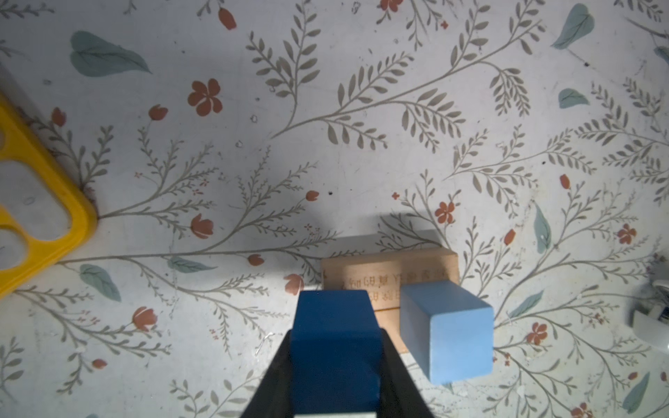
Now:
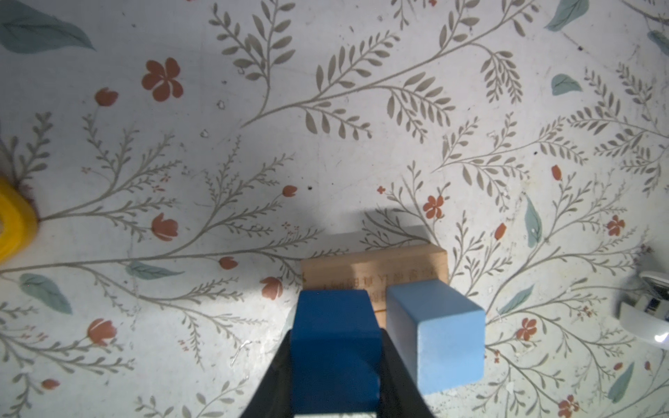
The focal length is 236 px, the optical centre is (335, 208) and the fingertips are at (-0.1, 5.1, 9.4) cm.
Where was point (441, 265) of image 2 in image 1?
[452, 267]
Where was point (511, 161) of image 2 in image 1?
[519, 170]
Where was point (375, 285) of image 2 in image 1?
[389, 284]
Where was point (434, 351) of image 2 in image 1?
[444, 343]
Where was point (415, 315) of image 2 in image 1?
[427, 310]
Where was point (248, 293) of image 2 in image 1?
[273, 288]
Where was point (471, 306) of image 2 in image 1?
[480, 304]
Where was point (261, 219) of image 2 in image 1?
[286, 220]
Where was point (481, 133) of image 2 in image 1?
[490, 144]
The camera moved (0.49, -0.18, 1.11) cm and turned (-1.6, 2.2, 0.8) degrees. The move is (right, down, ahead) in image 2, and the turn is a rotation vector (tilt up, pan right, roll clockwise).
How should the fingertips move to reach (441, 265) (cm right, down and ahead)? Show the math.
Match in image 1: (452, 267)
Lens distortion: small
Without the rotation = (452, 267) rotated by (1.6, -2.2, -0.8) degrees = (441, 258)
Disparity in y = 258 - 265 = -7 px, too small to triangulate
Estimated depth ≈ 12.1 cm
Right of the camera ≈ 5.5 cm
Down from the camera ≈ 2.7 cm
Offset = (right, down, depth) - fingertips = (5.5, 2.7, 12.1) - (-0.1, 5.1, 9.4) = (5.6, -2.4, 2.7) cm
Would closing now pinch that exact spot? no
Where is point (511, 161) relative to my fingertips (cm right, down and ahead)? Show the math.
Match in image 1: (519, 170)
Lens distortion: small
Without the rotation = (519, 170) rotated by (1.6, -2.2, -0.8) degrees = (505, 162)
Disparity in x = 505 - 511 = -6 px, too small to triangulate
Estimated depth ≈ 13.9 cm
Right of the camera = (x - centre x) * depth / focal length = (511 - 335) * 13.9 / 236 = 10.4 cm
Down from the camera = (y - centre y) * depth / focal length = (161 - 208) * 13.9 / 236 = -2.8 cm
Offset = (right, down, depth) - fingertips = (10.4, -2.8, 13.9) - (-0.1, 5.1, 9.4) = (10.5, -7.9, 4.5) cm
Would closing now pinch that exact spot? no
